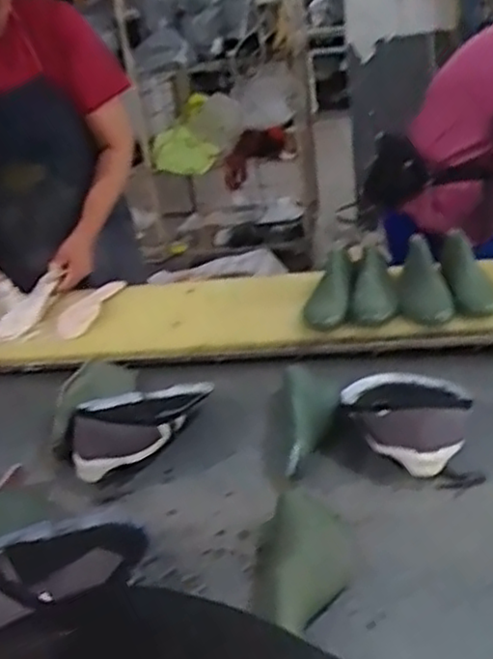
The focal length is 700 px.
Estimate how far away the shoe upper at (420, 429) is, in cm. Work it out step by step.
Edges: (340, 406), (473, 406)
Actual span: about 17.8 cm
Span in pixels = 473 - 340 = 133 px
Depth = focal length * actual span / span in pixels = 700 * 17.8 / 133 = 93.7 cm
